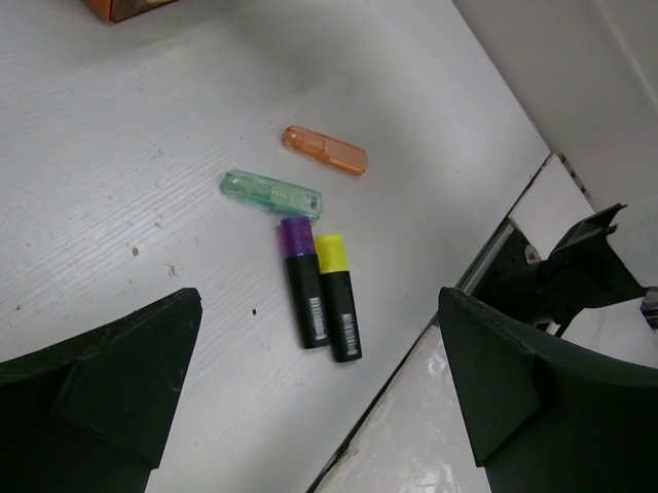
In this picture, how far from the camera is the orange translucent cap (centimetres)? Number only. 37.2
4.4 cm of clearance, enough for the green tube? yes
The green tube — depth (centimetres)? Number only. 32.8
